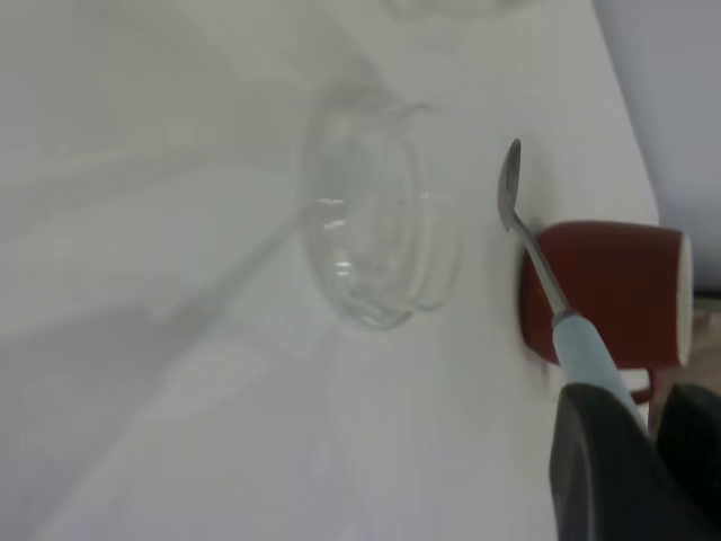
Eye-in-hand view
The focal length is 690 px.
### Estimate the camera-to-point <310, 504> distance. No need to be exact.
Its depth is about 23 centimetres.

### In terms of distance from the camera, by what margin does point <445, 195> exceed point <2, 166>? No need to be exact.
By about 19 centimetres.

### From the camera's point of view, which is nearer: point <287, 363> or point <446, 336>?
Point <287, 363> sits closer.

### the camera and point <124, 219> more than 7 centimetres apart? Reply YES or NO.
YES

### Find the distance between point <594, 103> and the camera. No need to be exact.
Point <594, 103> sits about 60 centimetres away.

